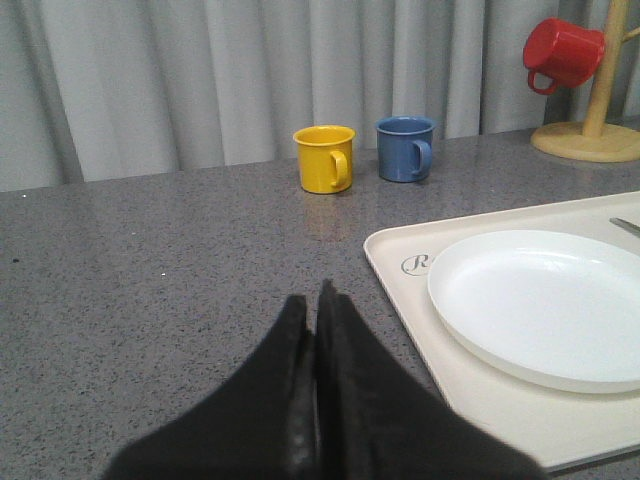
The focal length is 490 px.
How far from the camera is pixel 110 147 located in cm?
69.6

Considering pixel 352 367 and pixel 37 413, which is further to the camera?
pixel 37 413

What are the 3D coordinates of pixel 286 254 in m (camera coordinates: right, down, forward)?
(-0.035, 0.037, 0.491)

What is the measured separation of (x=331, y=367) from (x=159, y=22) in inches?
26.42

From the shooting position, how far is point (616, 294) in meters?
0.39

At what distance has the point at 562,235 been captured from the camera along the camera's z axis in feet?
1.46

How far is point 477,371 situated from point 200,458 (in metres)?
0.31

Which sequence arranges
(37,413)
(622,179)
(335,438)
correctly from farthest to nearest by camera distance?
(622,179), (37,413), (335,438)

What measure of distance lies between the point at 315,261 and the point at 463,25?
0.45 m

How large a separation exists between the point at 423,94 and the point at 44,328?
1.926 ft

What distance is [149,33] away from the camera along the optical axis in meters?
0.65

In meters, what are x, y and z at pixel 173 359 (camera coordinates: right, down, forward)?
(-0.109, 0.104, 0.363)

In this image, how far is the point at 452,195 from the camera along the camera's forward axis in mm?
596

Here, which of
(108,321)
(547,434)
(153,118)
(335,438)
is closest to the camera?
(335,438)

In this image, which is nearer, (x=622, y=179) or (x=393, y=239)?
(x=393, y=239)

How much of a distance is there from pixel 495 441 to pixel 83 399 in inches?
13.44

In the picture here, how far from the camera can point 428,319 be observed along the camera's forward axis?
0.39m

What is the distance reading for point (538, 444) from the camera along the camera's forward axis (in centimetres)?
28.0

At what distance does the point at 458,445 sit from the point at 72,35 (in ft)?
2.31

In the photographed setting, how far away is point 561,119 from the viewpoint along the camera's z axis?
831 mm

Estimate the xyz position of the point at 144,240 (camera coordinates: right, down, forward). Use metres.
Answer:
(-0.193, 0.025, 0.539)

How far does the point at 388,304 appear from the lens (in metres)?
0.41
